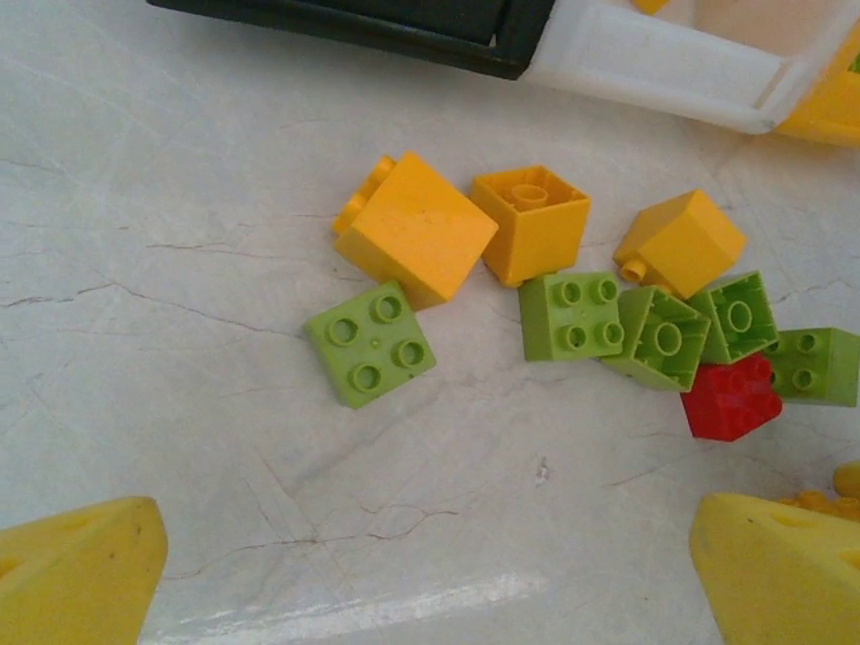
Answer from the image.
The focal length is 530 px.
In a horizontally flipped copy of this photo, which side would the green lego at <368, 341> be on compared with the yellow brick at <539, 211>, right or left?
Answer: right
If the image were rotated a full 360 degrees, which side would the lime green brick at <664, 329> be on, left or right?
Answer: right
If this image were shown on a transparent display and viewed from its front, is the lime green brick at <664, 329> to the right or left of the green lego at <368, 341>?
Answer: right
